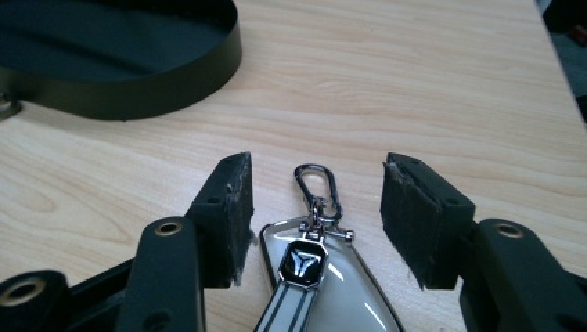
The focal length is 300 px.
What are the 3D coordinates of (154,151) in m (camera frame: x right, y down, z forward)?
(-0.083, -0.009, 0.179)

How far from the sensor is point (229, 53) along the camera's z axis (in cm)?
21.3

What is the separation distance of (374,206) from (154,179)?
12.1cm

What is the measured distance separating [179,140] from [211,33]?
0.424 feet

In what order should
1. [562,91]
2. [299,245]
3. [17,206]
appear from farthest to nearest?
1. [562,91]
2. [17,206]
3. [299,245]

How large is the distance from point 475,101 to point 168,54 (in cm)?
23.9

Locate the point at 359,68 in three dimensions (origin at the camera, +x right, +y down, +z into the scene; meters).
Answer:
(0.053, -0.078, 0.240)

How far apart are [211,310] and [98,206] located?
0.268 feet

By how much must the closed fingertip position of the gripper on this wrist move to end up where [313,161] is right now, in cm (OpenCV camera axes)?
(0.3, -0.9, 6.4)

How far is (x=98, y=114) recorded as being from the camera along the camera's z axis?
0.627ft

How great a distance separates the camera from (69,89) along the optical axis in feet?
0.59

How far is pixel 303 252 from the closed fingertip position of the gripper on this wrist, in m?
0.03

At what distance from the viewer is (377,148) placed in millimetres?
184

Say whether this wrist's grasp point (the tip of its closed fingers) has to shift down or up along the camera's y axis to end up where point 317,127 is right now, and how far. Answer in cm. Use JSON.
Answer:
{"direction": "up", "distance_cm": 3.1}

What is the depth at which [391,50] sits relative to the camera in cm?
25.8

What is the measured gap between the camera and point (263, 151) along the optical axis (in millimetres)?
181

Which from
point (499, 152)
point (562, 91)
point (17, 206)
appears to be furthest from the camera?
point (562, 91)

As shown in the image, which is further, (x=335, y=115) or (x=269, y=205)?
(x=335, y=115)

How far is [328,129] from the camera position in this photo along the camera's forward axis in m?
0.19

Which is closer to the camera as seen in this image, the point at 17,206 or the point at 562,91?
the point at 17,206

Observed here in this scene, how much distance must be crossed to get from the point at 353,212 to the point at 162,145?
0.391ft

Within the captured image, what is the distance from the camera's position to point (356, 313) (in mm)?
111

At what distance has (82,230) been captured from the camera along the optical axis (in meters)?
0.15

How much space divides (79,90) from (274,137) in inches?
4.72

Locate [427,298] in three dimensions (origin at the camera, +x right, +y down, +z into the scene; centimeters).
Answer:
(5.8, 5.7, 12.9)

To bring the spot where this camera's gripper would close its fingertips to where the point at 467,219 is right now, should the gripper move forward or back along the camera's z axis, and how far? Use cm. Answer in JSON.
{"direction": "back", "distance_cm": 4.2}

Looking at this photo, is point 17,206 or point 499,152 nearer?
point 17,206
